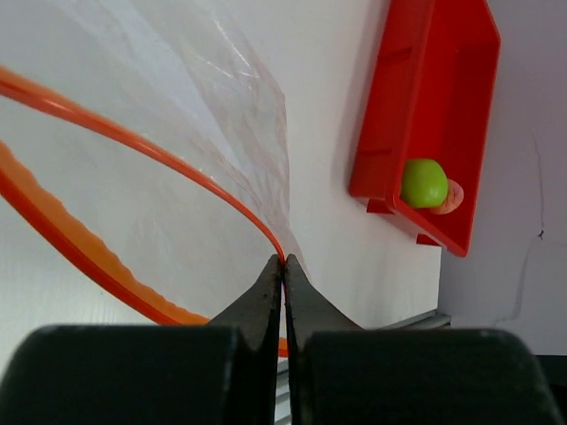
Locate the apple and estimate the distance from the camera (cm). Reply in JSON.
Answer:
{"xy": [424, 182], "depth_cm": 52.8}

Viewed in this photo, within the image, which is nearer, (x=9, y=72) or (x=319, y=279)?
(x=9, y=72)

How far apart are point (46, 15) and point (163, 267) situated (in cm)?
19.7

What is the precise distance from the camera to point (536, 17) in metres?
0.735

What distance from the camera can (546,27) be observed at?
0.721 m

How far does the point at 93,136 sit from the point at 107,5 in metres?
0.097

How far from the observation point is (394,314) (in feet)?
2.039

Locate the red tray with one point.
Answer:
[425, 92]

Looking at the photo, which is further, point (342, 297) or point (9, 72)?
point (342, 297)

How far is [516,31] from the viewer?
75.8 centimetres

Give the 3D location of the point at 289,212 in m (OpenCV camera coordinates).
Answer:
(0.006, 0.000, 0.419)

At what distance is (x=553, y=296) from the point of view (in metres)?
0.683

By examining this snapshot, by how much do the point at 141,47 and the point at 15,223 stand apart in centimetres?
15.8

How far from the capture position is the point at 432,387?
0.097 feet

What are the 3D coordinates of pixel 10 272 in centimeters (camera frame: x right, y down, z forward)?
(-17.5, 3.9, 23.4)

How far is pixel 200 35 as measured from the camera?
1.069ft

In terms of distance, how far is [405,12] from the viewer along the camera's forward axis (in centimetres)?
52.4

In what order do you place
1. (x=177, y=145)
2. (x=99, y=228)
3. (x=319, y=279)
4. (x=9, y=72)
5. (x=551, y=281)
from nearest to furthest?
(x=9, y=72) → (x=99, y=228) → (x=177, y=145) → (x=319, y=279) → (x=551, y=281)

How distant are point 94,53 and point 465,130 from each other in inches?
25.95
